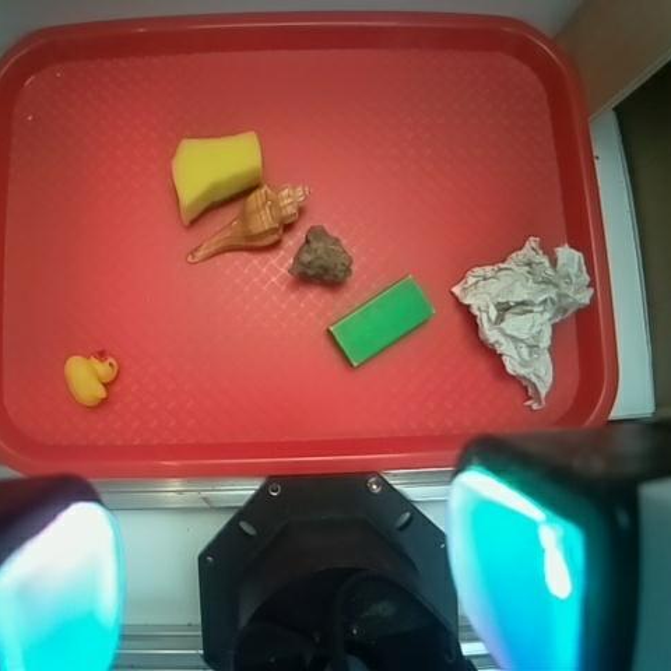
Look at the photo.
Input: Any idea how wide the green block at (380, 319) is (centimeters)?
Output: About 3.1 cm.
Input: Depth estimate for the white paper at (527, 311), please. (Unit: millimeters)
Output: About 271 mm.
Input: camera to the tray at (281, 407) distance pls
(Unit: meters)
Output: About 0.288 m.
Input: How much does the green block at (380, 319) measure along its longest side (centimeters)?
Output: About 6.2 cm.
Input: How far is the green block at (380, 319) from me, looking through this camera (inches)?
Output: About 11.0 in.
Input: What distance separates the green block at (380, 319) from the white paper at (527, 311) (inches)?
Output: About 3.4 in.
